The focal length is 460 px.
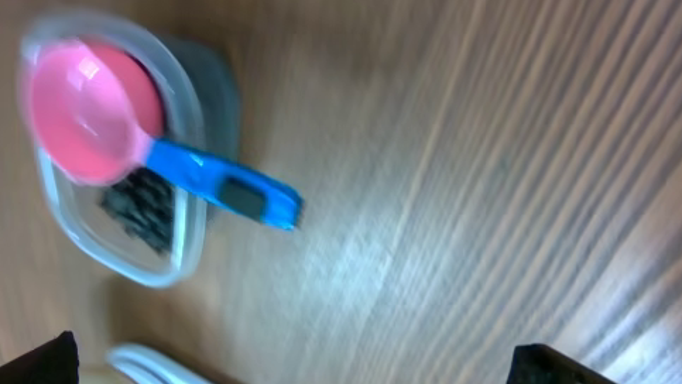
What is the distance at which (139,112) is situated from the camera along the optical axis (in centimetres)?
21.7

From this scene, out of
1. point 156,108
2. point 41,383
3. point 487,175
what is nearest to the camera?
point 41,383

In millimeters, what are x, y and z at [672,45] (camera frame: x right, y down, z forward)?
(133, -59, 197)

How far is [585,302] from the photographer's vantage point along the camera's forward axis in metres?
0.257

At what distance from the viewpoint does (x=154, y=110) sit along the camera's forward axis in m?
0.221

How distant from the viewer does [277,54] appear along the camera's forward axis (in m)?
0.265

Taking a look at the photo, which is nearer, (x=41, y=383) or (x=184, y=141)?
(x=41, y=383)

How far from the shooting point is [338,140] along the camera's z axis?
273 mm

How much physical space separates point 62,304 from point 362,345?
0.375m

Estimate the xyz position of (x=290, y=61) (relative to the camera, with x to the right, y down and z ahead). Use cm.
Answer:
(-3.0, -7.5, 26.3)

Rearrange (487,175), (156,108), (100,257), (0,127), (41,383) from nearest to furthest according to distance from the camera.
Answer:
1. (41,383)
2. (156,108)
3. (487,175)
4. (100,257)
5. (0,127)

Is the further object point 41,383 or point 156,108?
point 156,108

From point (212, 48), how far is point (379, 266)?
0.567 feet

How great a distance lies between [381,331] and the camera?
12.72 inches

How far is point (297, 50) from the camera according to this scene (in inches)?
10.19

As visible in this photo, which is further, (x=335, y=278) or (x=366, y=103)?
(x=335, y=278)

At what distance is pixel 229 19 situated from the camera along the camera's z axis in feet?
0.874

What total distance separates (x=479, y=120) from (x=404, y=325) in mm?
149

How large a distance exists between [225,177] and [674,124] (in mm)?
198

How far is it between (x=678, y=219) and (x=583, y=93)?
7.3 cm

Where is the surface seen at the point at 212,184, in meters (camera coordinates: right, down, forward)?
(-0.062, -0.004, 0.216)

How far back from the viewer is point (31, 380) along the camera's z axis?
73 mm

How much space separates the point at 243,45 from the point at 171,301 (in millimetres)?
254
